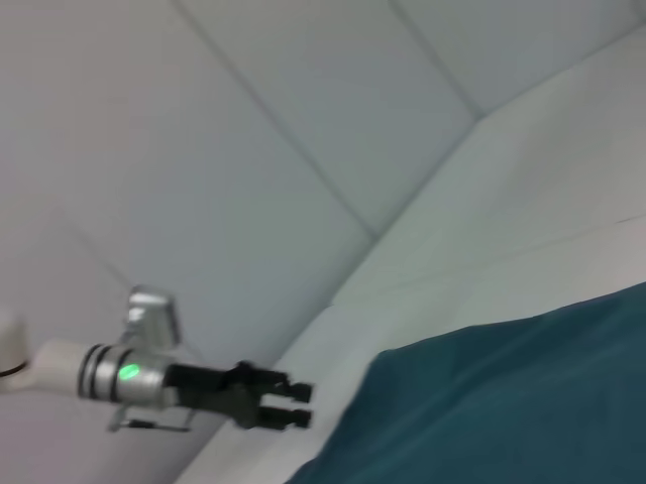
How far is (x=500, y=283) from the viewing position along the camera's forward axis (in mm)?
662

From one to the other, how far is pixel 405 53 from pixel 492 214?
598 mm

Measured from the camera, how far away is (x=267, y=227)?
3.652ft

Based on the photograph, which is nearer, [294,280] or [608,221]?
[608,221]

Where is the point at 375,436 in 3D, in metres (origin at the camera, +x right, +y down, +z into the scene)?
(0.042, 0.171, 0.549)

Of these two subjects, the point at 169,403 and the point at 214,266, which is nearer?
the point at 169,403

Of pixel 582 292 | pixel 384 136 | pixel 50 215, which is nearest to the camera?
pixel 582 292

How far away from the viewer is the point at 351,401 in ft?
2.202

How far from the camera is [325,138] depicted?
1199 mm

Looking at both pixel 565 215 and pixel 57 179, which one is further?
pixel 57 179

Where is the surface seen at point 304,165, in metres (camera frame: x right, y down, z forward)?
(-0.046, -0.151, 1.168)

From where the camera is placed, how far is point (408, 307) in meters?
0.797

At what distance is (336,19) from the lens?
1.255 metres

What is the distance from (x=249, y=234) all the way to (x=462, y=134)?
0.553 m

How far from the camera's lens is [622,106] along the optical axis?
0.820m

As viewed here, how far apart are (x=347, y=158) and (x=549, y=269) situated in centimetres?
66.1

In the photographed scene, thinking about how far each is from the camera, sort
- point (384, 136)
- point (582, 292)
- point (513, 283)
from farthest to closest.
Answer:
1. point (384, 136)
2. point (513, 283)
3. point (582, 292)

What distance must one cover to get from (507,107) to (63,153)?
86.3 cm

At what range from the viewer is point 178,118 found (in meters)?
1.074

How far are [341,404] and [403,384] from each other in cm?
12.3

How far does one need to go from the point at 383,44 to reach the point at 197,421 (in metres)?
0.838

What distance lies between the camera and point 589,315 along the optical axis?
1.572 ft

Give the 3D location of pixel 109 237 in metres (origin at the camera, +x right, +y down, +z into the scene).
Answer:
(-0.352, -0.012, 0.989)
